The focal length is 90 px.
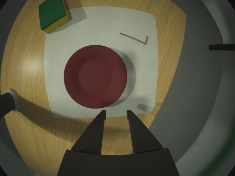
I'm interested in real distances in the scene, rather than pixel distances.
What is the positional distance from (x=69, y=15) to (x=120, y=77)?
228mm

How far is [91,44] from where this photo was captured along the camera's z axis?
0.189 m

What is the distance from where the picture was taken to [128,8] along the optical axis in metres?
0.179

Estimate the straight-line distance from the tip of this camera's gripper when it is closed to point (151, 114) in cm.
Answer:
16.0

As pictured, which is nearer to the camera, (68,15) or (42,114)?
(68,15)

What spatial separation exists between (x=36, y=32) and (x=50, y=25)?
8.3 centimetres

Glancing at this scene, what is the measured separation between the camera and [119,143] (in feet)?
0.889

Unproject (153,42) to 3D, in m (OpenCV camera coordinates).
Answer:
(0.105, -0.131, 0.214)

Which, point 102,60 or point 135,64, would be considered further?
point 135,64

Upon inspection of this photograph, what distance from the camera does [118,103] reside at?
23.5 centimetres

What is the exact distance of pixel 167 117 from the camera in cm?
142.6

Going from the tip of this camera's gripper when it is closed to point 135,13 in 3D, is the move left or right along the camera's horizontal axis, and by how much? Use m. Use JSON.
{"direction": "right", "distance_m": 0.055}

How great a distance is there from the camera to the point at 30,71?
6.56 inches

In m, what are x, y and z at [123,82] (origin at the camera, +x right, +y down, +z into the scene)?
(0.014, -0.013, 0.206)

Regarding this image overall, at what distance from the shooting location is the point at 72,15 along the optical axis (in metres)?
0.158

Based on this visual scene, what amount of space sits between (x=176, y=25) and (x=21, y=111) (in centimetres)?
67.3

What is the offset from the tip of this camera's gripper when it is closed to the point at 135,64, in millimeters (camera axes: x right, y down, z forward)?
(49, -110, 55)

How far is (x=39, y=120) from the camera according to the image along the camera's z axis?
0.203 meters

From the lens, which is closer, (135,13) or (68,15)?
(68,15)

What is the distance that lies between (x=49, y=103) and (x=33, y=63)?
0.435ft

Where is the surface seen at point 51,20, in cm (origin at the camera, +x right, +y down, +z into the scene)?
(-15.7, -16.1, 12.0)

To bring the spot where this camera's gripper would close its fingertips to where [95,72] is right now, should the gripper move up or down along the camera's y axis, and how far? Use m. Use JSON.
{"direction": "up", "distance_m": 0.084}

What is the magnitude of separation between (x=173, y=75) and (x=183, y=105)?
1.771m

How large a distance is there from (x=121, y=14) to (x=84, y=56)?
0.155 meters

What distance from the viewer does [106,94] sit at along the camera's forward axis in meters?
0.215
